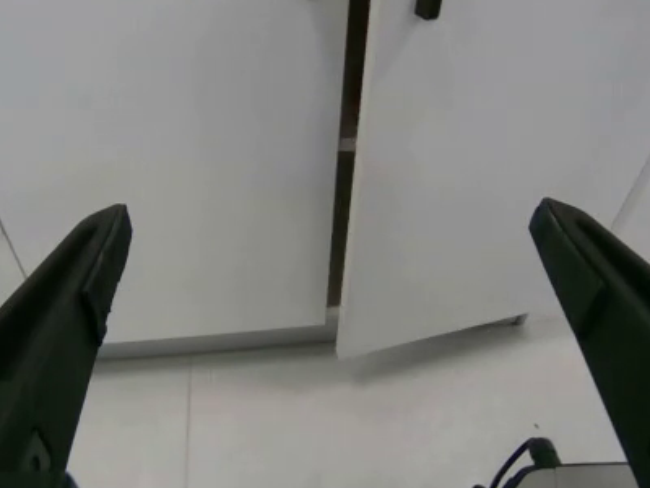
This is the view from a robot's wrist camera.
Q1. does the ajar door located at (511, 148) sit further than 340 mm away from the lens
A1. Yes

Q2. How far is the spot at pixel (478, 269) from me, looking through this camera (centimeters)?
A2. About 73.3 cm

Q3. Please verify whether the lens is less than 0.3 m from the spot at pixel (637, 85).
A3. No

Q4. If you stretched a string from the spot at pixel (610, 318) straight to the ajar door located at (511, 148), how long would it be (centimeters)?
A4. About 55.0 cm

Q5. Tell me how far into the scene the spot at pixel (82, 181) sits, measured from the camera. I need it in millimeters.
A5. About 565 mm

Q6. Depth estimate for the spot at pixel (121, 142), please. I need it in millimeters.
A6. About 545 mm

